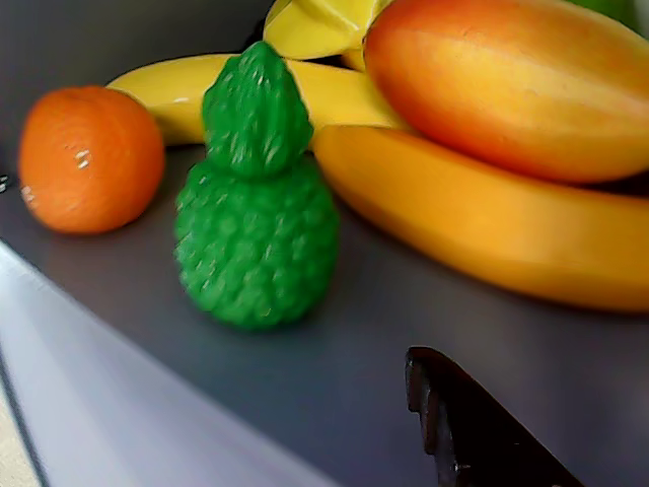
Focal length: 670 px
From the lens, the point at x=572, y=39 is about 17 centimeters away.
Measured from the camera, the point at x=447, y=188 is 19 centimeters away.
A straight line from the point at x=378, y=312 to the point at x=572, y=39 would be 9 centimeters long.
